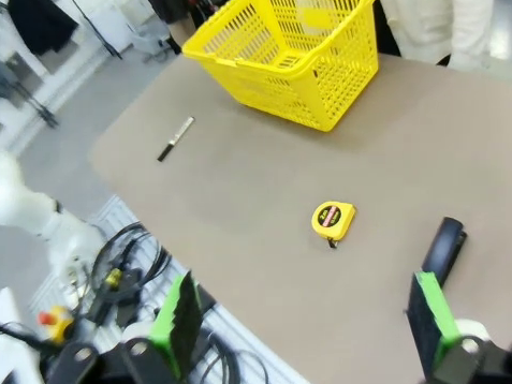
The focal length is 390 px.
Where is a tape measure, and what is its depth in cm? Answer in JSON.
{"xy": [332, 220], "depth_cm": 58.4}
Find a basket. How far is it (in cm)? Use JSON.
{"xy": [289, 46], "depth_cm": 90.8}
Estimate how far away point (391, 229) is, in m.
0.574
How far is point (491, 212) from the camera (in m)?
0.504
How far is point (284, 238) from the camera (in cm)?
66.9
